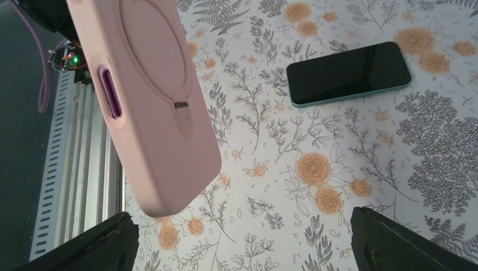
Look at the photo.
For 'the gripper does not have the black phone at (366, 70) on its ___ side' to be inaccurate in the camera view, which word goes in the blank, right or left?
right
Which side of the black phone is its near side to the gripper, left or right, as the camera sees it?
left
